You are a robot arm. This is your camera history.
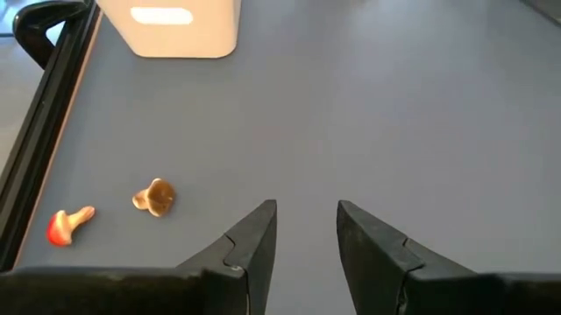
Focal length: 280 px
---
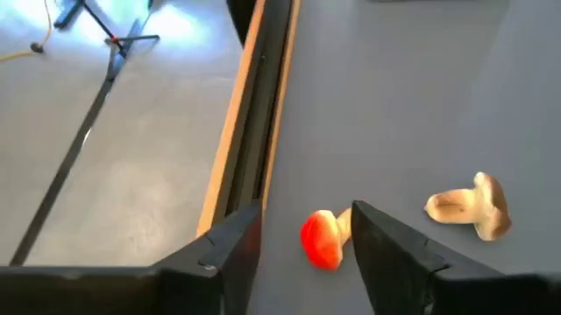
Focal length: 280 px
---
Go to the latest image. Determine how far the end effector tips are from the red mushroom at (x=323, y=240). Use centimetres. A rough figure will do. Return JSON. {"answer_cm": 3}
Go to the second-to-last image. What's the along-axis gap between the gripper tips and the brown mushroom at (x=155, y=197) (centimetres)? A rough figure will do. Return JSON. {"answer_cm": 12}
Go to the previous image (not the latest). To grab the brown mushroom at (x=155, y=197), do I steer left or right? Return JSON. {"answer": "left"}
